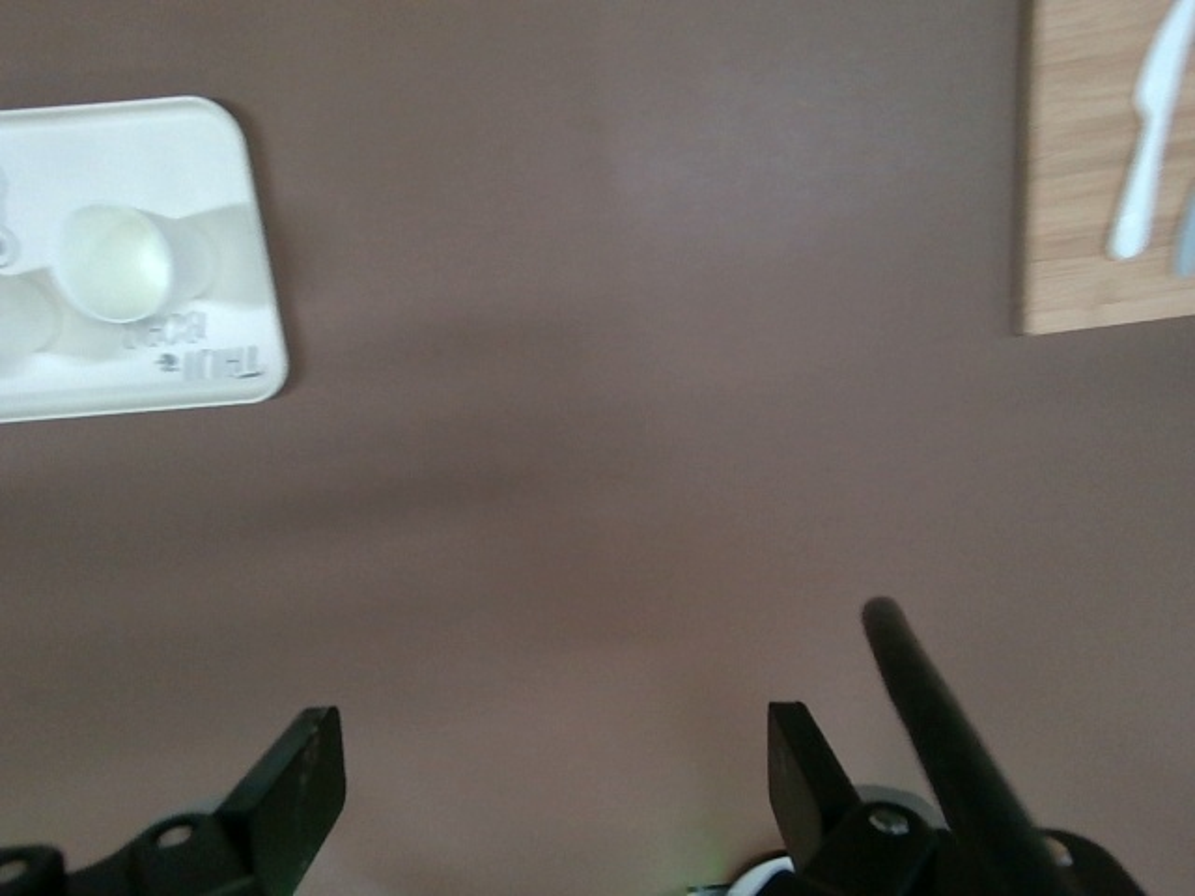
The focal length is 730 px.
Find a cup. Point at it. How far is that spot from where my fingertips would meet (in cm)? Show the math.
Where the fingertips would meet: at (554, 714), depth ≈ 16.4 cm
Cup: at (126, 262), depth ≈ 54.2 cm
Forward = object depth − fingertip depth = 54.2 − 16.4 = 37.8 cm
Right of the fingertips ≈ -35.0 cm
Down from the fingertips ≈ -20.3 cm
Straight-line distance = √(forward² + right² + down²) = √(37.8² + (-35.0)² + (-20.3)²) = 55.4 cm
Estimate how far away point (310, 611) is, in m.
0.62
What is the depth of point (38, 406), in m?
0.57
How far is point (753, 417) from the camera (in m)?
0.57
